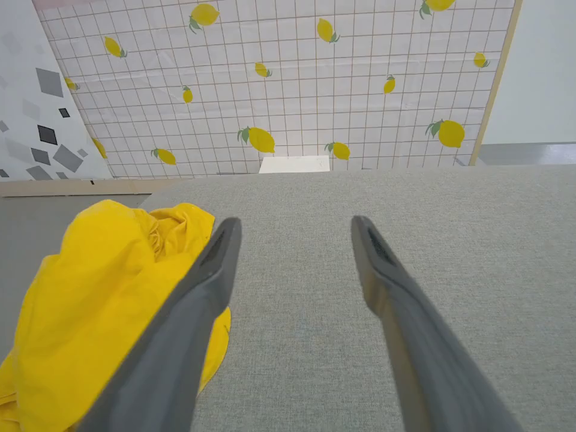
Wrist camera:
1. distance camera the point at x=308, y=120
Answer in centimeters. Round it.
90
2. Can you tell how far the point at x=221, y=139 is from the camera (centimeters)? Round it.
96
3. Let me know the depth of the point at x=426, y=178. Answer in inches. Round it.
16
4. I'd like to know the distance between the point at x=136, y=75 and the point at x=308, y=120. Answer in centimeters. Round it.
53
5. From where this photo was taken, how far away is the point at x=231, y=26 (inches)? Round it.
29
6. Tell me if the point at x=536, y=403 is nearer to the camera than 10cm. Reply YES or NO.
NO
